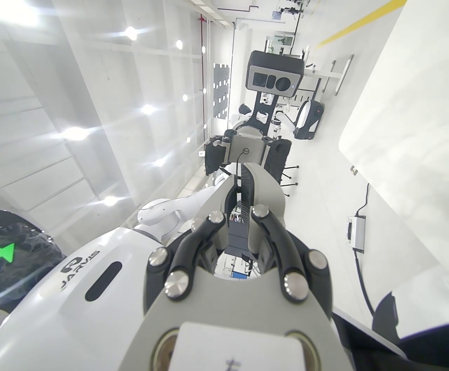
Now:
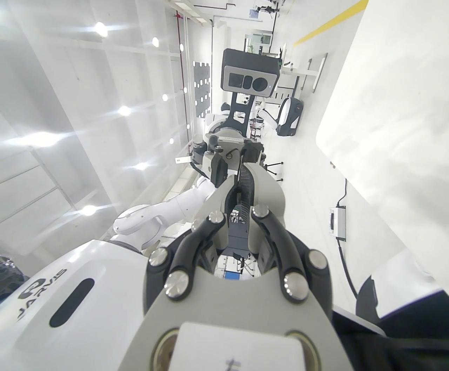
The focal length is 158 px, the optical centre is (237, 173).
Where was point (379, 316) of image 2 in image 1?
[400, 336]
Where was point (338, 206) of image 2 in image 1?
[357, 215]
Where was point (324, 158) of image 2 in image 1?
[346, 163]
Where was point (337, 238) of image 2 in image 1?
[354, 249]
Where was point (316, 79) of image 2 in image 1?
[340, 82]
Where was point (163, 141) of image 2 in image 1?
[181, 139]
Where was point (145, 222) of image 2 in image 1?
[166, 215]
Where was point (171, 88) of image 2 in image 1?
[191, 89]
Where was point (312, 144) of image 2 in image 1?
[331, 149]
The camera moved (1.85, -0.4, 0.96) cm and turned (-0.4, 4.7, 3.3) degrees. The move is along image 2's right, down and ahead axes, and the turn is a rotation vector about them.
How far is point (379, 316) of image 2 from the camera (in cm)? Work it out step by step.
In image 1: (400, 336)
Lens distortion: small
Without the rotation = (400, 336) rotated by (0.4, -4.7, -3.3) degrees = (382, 313)
Shift in x = 382 - 379 = 3 px, too small to triangulate
Depth by eye: about 54.4 cm
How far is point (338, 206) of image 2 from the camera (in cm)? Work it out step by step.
In image 1: (357, 215)
Lens distortion: small
Without the rotation = (357, 215) rotated by (0.4, -4.7, -3.3) degrees = (340, 205)
Shift in x = 340 - 338 = 2 px, too small to triangulate
Depth by eye: about 145.0 cm
